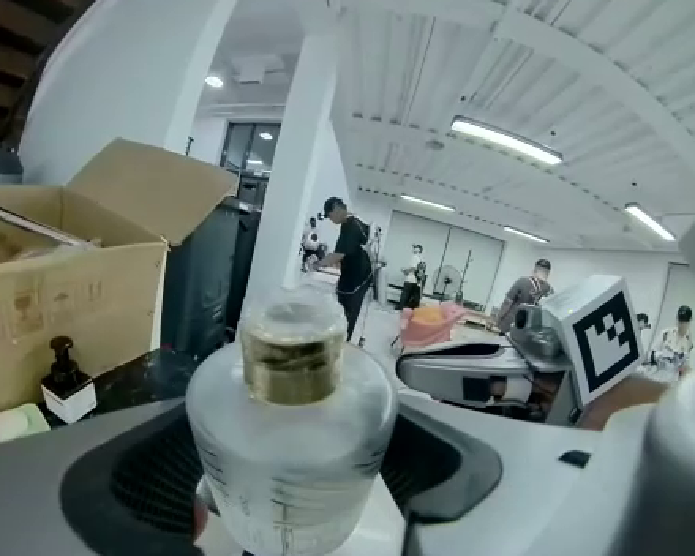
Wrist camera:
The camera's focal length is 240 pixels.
I'm wondering how far the spot at [261, 232] is from the spot at [147, 82]. [metres] Answer in JSON. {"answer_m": 1.01}
What is the range offset of the spot at [261, 232] behind the spot at [507, 343] (metres)? Answer in JSON. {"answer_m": 1.22}
the depth at the spot at [413, 95] (metres)? Answer in JSON. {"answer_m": 2.20}
From the spot at [507, 343], how far is the spot at [413, 95] (metres)? Answer in JSON. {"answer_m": 2.87}
What is the depth value of the spot at [215, 338] (metres)? Answer in JSON. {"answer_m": 1.21}
How far from the spot at [262, 161] is the spot at [215, 338] (metres)? Answer in JSON. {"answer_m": 5.47}
